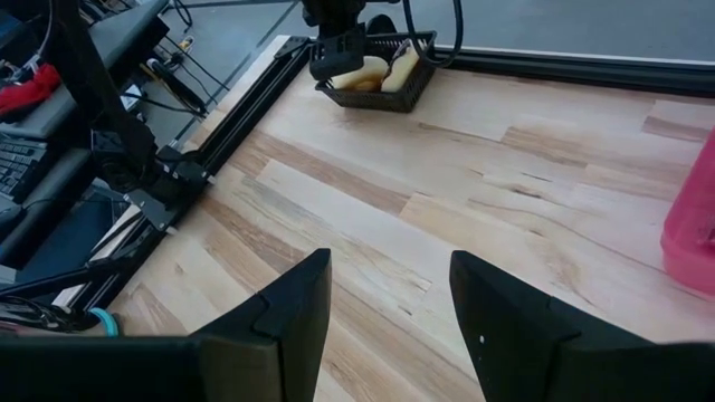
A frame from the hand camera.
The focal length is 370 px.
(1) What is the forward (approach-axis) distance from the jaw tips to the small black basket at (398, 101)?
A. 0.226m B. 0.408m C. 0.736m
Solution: B
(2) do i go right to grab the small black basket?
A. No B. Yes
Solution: B
